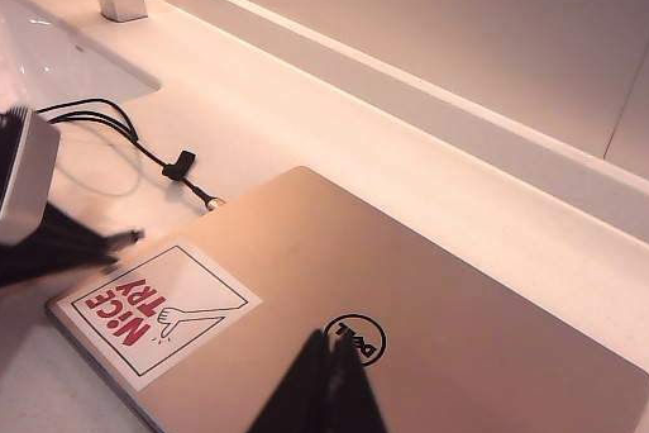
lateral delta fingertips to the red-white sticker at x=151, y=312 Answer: Estimate: 5.6 in left.
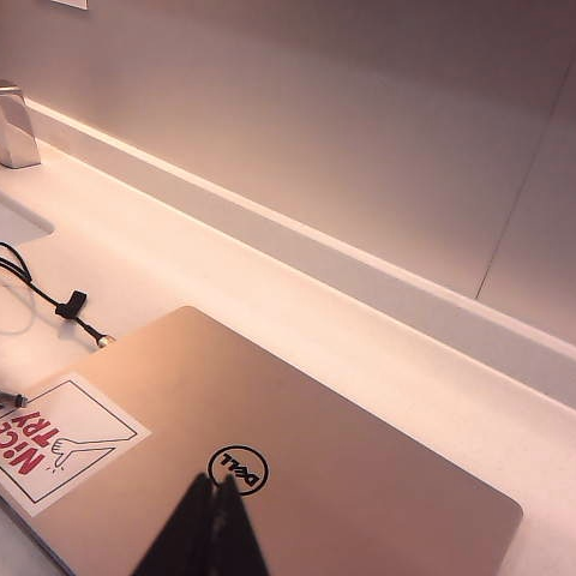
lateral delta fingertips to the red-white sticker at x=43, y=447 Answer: Estimate: 5.6 in left.
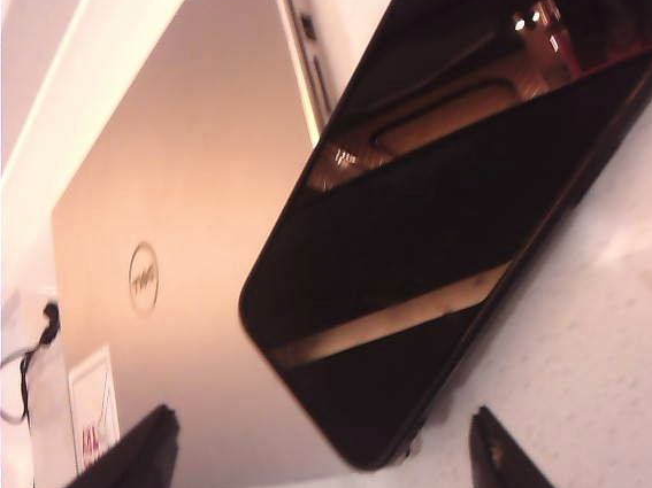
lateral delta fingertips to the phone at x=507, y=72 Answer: Estimate: 1.7 in right.
